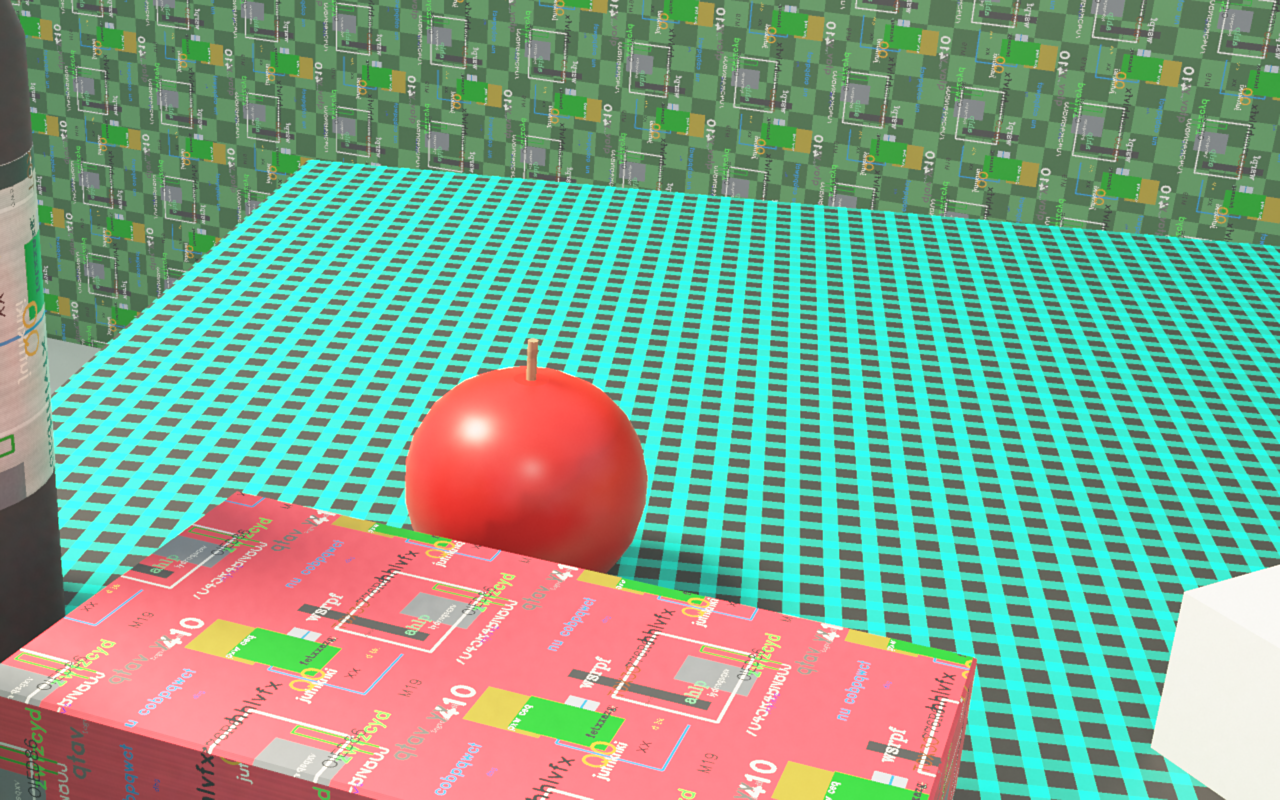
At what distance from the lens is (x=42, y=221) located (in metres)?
2.982

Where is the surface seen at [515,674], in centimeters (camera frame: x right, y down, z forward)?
(-2.4, 5.3, 32.6)

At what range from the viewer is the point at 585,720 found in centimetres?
31.3

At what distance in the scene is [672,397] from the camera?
1.838 feet

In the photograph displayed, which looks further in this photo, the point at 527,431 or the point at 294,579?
the point at 527,431

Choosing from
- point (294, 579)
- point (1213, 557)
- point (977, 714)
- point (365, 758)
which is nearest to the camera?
point (365, 758)

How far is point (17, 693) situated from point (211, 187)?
263.5cm

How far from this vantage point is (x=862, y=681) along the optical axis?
332mm

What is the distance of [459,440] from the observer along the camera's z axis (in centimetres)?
40.4

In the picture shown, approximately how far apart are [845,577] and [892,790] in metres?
0.154

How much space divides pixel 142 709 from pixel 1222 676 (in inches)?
8.75

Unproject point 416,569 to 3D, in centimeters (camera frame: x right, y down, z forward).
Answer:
(-4.7, 3.6, 36.2)

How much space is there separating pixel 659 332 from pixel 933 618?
8.28 inches

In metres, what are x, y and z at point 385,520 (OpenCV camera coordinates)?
(-0.069, 0.033, 0.464)

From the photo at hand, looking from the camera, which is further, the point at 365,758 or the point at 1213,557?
the point at 1213,557

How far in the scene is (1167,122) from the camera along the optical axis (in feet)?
7.544

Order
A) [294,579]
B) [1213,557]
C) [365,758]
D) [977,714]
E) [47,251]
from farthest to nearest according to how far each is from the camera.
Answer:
1. [47,251]
2. [1213,557]
3. [977,714]
4. [294,579]
5. [365,758]

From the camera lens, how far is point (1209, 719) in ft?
1.214

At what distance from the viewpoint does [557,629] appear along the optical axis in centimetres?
34.3

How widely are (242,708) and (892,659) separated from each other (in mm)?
127

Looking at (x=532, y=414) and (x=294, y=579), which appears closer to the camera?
(x=294, y=579)

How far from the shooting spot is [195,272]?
643 mm
